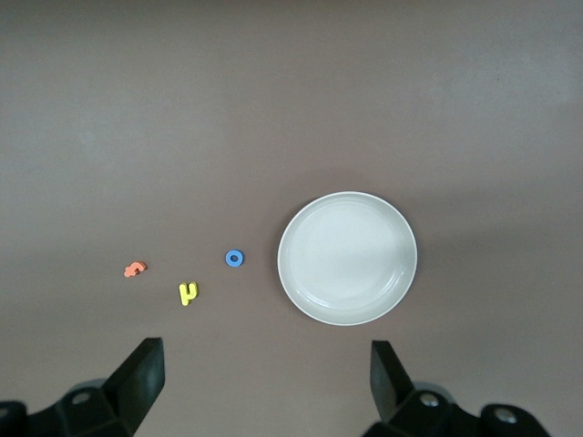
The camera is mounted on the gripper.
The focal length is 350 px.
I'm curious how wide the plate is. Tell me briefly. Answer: Roughly 19.7 centimetres.
